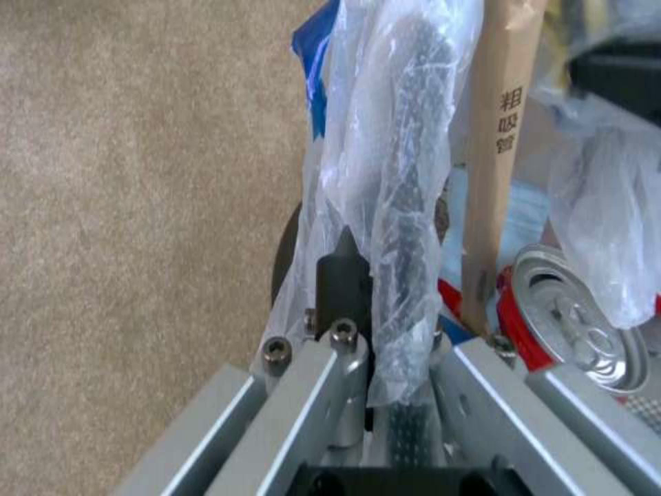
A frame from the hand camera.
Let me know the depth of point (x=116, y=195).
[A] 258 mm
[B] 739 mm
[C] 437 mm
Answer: [C] 437 mm
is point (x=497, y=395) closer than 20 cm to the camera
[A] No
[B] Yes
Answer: [B] Yes
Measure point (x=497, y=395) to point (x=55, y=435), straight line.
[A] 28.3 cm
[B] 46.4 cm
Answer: [B] 46.4 cm
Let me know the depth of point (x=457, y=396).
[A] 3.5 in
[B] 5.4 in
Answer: [A] 3.5 in
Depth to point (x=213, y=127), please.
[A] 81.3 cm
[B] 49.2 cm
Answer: [B] 49.2 cm
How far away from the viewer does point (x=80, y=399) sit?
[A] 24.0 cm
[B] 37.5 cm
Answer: [B] 37.5 cm
